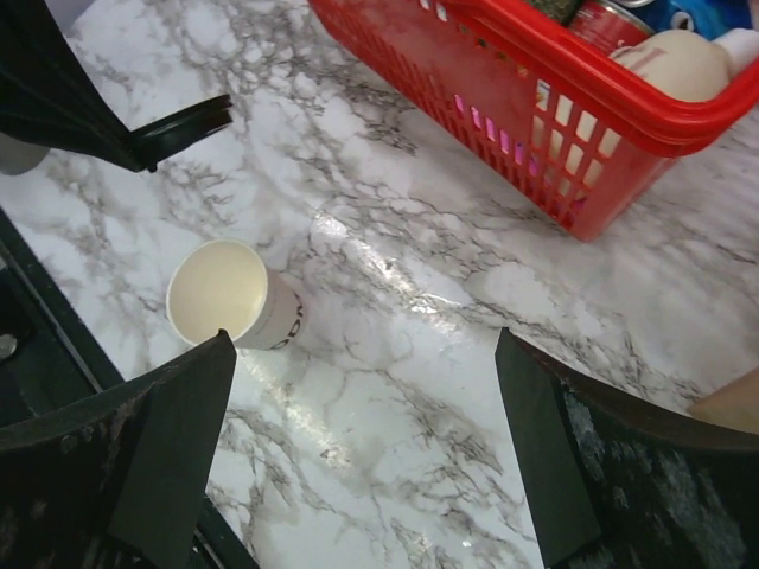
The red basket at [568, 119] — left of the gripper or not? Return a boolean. false
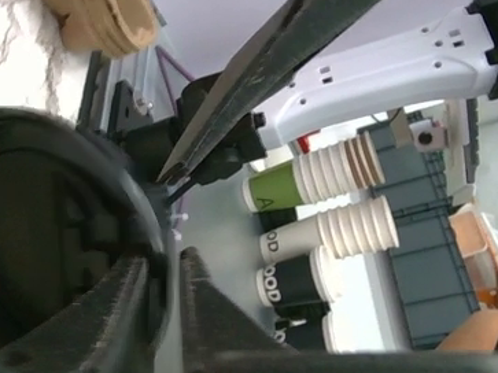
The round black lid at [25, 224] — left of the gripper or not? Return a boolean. true
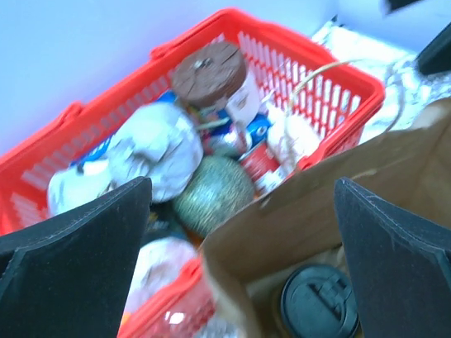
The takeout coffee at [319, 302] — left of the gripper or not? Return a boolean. false
